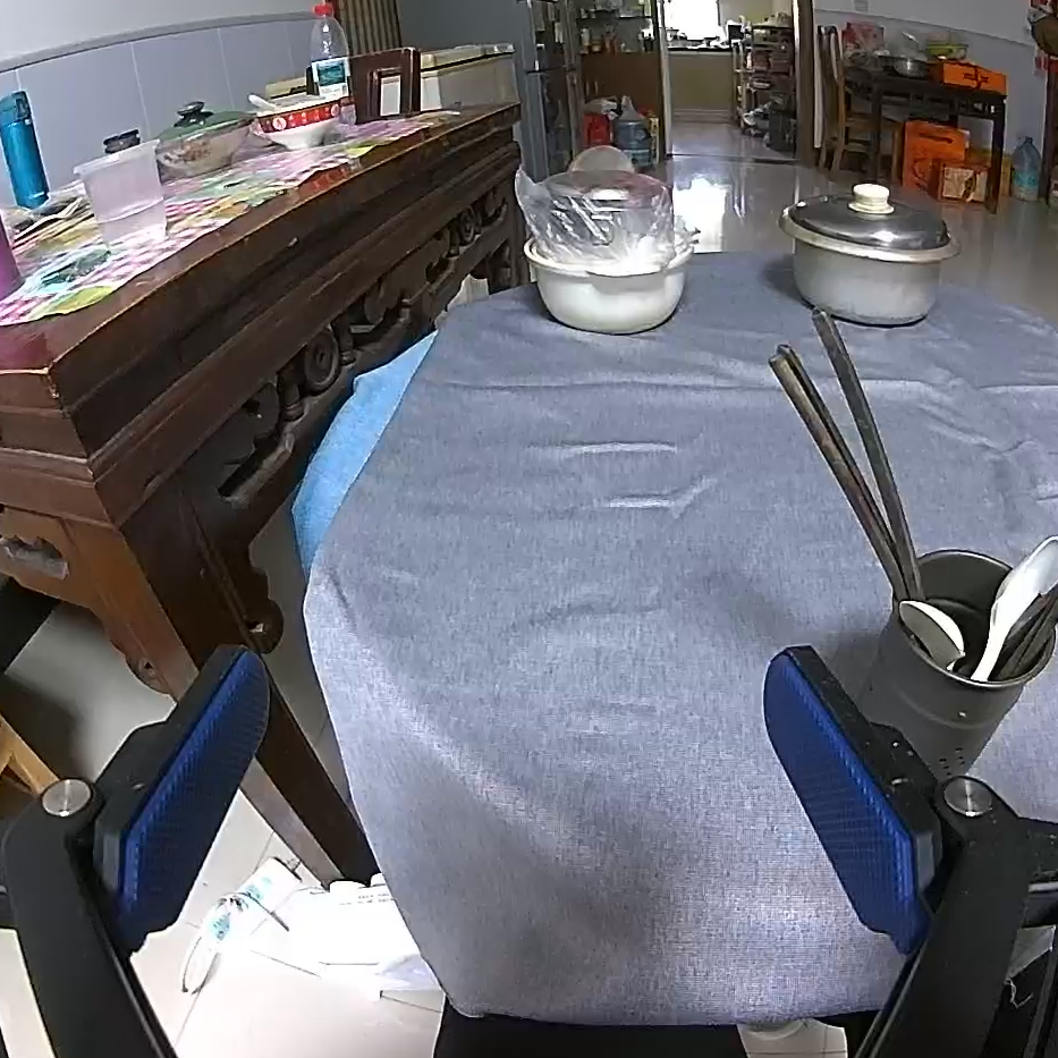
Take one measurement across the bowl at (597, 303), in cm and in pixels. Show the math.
Physical size ≈ 15.2 cm
Edges: (537, 286), (681, 292)
Apparent size = √((681 - 537)² + (292 - 286)²) = 144 px
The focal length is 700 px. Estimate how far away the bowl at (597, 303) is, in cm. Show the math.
Distance = focal length × physical size / apparent size = 700 × 15.2 / 144 = 73.9 cm
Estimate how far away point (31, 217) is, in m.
0.708
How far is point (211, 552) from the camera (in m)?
0.469
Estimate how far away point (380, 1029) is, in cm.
61.8
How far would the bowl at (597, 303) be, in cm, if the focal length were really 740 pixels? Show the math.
Distance = focal length × physical size / apparent size = 740 × 15.2 / 144 = 78.1 cm
